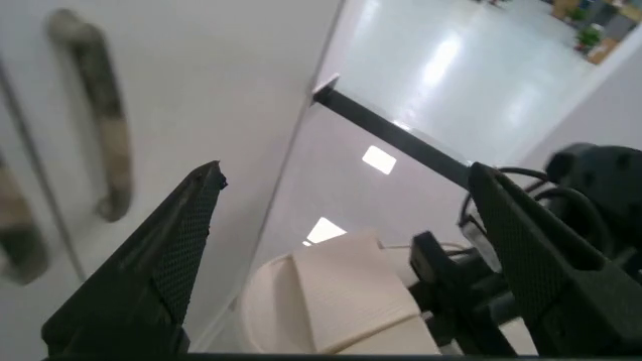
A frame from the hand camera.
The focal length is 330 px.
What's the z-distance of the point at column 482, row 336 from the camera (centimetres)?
23 cm

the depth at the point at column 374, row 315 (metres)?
0.23 m

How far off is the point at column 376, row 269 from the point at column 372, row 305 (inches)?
1 in

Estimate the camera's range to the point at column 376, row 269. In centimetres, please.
26 cm

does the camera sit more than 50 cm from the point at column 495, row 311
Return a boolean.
false

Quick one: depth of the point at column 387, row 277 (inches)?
10 in

